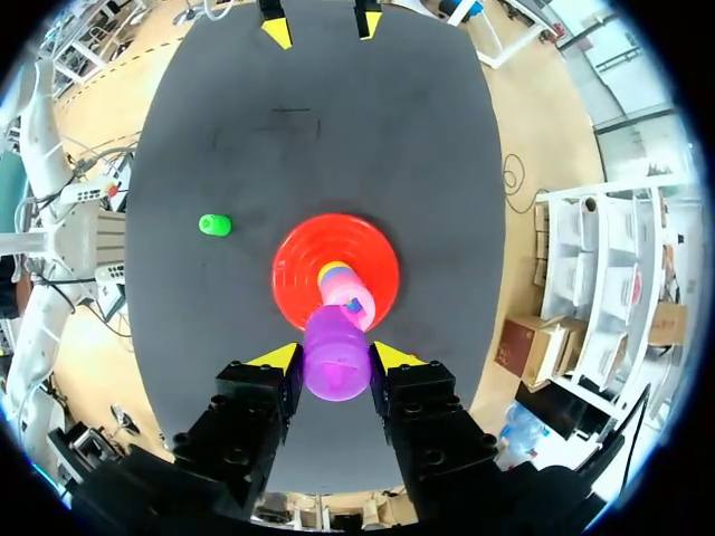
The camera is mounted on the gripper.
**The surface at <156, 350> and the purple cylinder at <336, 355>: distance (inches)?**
Around 16.9 in

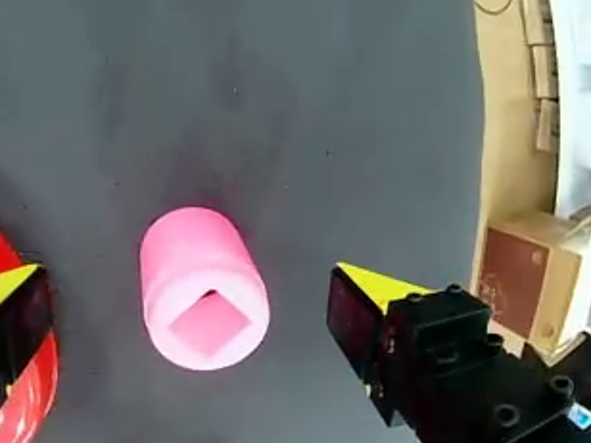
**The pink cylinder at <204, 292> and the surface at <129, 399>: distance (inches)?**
Around 4.1 in

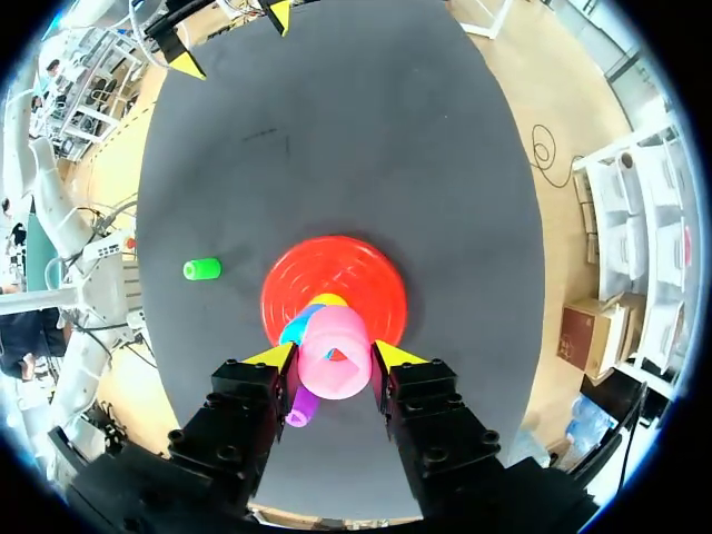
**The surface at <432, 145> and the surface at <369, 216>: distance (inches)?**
Around 4.8 in

